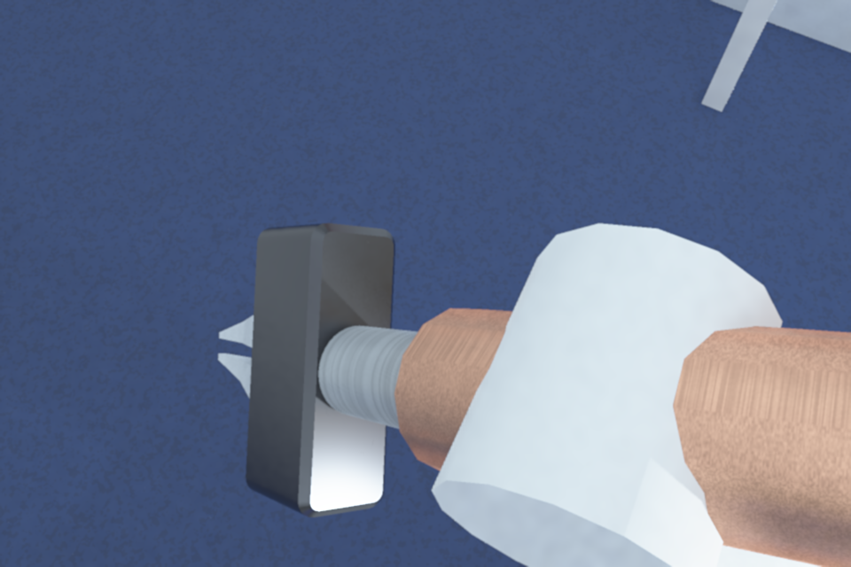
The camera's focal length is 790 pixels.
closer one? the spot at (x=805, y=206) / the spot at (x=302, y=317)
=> the spot at (x=302, y=317)
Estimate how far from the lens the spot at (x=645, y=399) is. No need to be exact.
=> roughly 0.21 m
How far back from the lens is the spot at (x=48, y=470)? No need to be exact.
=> roughly 1.51 m
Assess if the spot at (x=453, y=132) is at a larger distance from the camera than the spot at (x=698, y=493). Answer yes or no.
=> yes
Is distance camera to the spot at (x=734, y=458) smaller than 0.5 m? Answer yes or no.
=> yes
